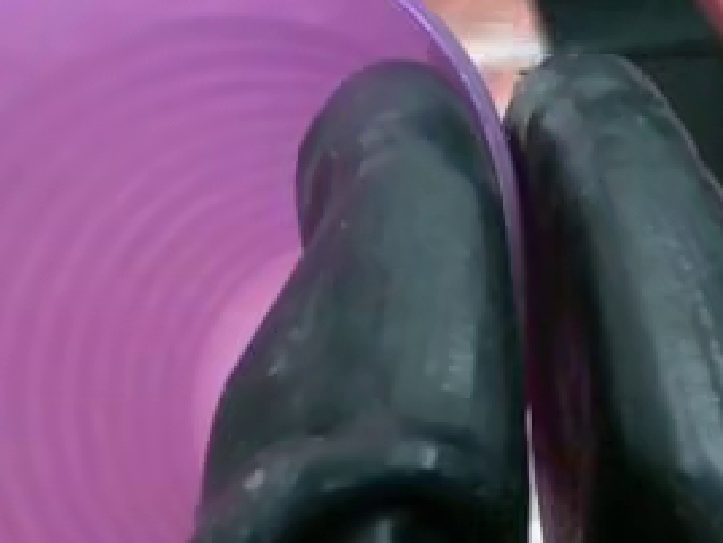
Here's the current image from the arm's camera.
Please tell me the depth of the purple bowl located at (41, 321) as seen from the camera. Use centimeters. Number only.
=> 12.8
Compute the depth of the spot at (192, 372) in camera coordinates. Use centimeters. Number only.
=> 14.2
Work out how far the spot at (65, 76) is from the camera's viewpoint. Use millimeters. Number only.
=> 119
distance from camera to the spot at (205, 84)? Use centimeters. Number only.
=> 12.4
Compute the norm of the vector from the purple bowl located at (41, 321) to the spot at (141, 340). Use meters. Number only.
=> 0.013
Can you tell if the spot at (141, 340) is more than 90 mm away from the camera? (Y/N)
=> Y
